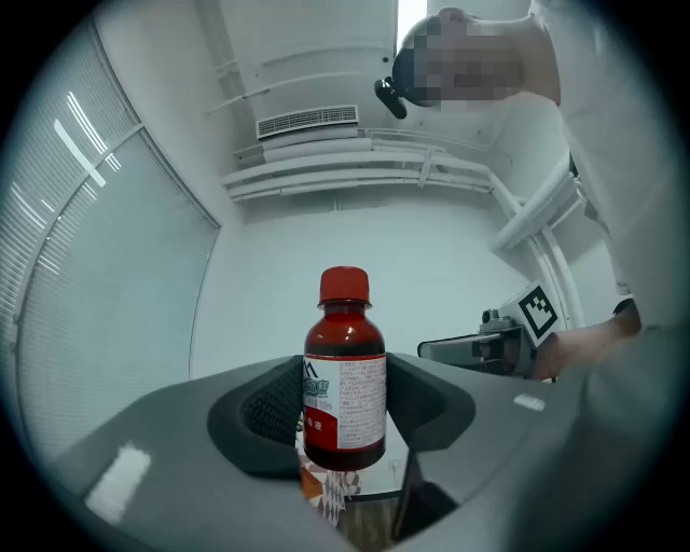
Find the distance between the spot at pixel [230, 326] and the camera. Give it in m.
The depth is 1.160 m.
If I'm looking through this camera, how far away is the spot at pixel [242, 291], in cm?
Roughly 130.6 cm.
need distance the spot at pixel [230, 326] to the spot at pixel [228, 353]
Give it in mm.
It comes to 223 mm.
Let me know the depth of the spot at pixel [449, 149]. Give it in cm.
It's roughly 151.8 cm from the lens.
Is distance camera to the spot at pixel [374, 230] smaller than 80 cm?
no
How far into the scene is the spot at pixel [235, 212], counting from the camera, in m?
Roughly 1.518 m from the viewpoint.
